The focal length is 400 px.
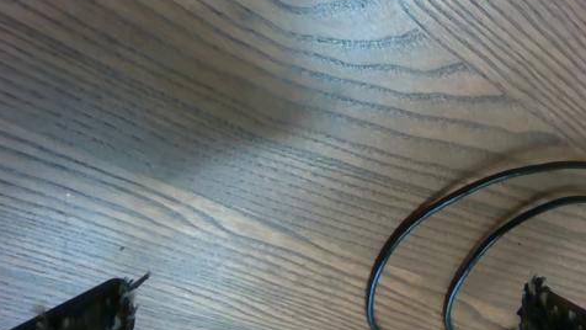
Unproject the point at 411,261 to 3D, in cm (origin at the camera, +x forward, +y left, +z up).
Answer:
(24.4, -7.5, -6.1)

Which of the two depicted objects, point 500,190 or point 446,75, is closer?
point 446,75

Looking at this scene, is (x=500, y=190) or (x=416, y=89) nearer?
(x=416, y=89)

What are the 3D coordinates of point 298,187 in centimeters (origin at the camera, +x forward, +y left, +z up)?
(20.8, -0.3, -1.2)

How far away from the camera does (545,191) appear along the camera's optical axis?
0.240 meters

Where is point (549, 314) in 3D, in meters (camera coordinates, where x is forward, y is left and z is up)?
(0.079, -0.054, -0.032)

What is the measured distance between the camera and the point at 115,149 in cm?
18.4

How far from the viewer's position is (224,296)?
9.06 inches

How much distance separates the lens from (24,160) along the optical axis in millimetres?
180

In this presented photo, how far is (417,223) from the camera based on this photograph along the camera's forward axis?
230 mm

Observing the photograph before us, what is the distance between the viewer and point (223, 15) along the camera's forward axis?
167 mm

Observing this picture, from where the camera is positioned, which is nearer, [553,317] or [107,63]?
[553,317]

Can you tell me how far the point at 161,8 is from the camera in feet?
0.533

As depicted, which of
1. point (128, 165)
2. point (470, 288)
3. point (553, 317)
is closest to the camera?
point (553, 317)

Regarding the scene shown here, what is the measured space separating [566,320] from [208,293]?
18.8cm

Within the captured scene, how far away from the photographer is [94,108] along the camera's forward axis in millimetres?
175

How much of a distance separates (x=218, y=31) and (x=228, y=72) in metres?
0.017

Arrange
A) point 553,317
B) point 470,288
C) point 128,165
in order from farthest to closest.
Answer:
point 470,288
point 128,165
point 553,317

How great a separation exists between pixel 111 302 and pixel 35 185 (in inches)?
4.79

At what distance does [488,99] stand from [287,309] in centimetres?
16.7

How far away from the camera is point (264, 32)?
173mm

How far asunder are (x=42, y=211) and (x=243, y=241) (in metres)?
0.092

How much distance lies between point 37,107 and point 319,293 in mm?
172
